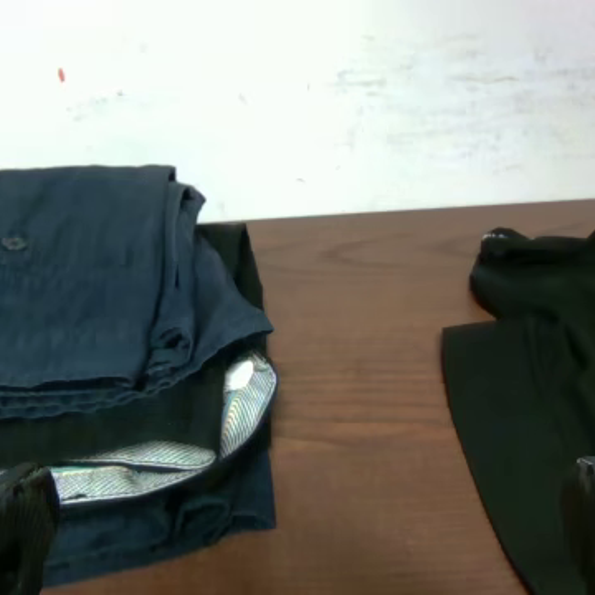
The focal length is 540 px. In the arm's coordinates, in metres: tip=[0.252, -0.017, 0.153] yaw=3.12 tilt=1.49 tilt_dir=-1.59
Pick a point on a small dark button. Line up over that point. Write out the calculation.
Small dark button: pixel (15, 242)
Spot straight below the gripper: below the picture
Offset right in the picture ≈ -0.180 m
Offset up in the picture ≈ 0.228 m
Picture right, in the arm's axes = (cos(yaw), sin(yaw)) = (cos(3.12), sin(3.12)) = (-1.000, 0.022)
Picture up, in the arm's axes = (-sin(yaw), cos(yaw)) = (-0.022, -1.000)
Move = offset right × picture right + offset up × picture up = -0.180 × (-1.000, 0.022) + 0.228 × (-0.022, -1.000) = (0.175, -0.232) m
New position = tip + move = (0.252, -0.017) + (0.175, -0.232) = (0.427, -0.249) m
Distance to move = √(0.175² + (-0.232)²) = 0.291 m
Lined up before the move (within 0.02 m)? 0.291 ≥ 0.02, so no
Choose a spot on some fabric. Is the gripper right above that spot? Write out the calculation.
Fabric: pixel (118, 536)
Spot straight below the gripper: below the picture
Offset right in the picture ≈ -0.096 m
Offset up in the picture ≈ 0.097 m
Picture right, in the arm's axes = (cos(yaw), sin(yaw)) = (cos(3.12), sin(3.12)) = (-1.000, 0.022)
Picture up, in the arm's axes = (-sin(yaw), cos(yaw)) = (-0.022, -1.000)
Move = offset right × picture right + offset up × picture up = -0.096 × (-1.000, 0.022) + 0.097 × (-0.022, -1.000) = (0.094, -0.099) m
New position = tip + move = (0.252, -0.017) + (0.094, -0.099) = (0.346, -0.116) m
Distance to move = √(0.094² + (-0.099)²) = 0.137 m
Lined up (within 0.02 m)? 0.137 ≥ 0.02, so no
